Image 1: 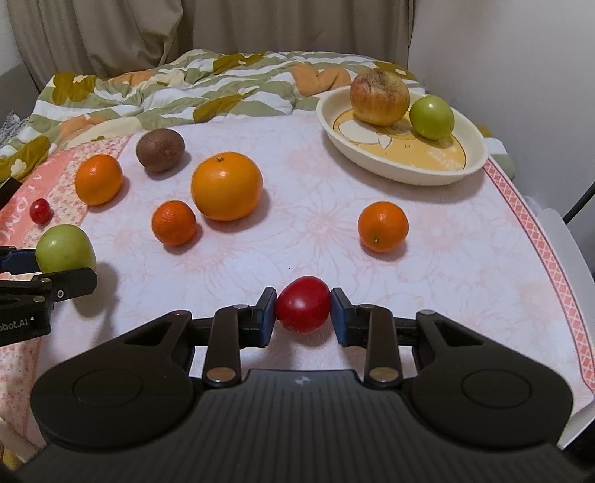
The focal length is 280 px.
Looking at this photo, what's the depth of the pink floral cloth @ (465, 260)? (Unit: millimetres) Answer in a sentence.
It's about 199 millimeters away.
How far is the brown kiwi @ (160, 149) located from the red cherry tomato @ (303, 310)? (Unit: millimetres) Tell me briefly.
Approximately 219 millimeters.
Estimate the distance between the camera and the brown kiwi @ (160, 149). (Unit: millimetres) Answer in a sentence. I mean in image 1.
Its depth is about 245 millimeters.
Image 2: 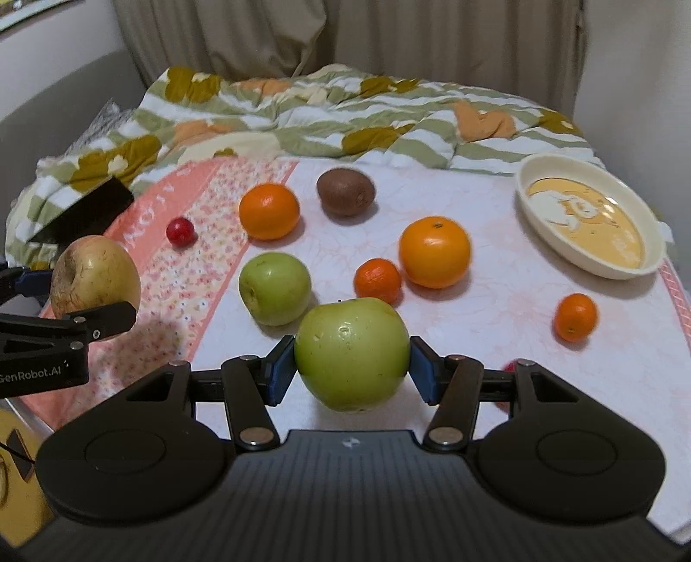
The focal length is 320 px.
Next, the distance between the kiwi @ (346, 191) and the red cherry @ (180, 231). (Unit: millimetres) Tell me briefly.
About 169 millimeters apart.
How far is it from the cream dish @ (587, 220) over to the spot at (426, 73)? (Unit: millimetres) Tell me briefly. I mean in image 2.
~1245 millimeters
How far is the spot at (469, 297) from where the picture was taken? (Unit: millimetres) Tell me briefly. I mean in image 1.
About 178 millimeters from the camera.
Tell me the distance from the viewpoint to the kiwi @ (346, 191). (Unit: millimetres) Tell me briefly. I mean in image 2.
291 millimeters, roughly.
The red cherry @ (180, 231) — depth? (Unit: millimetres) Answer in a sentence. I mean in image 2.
It's 289 millimeters away.
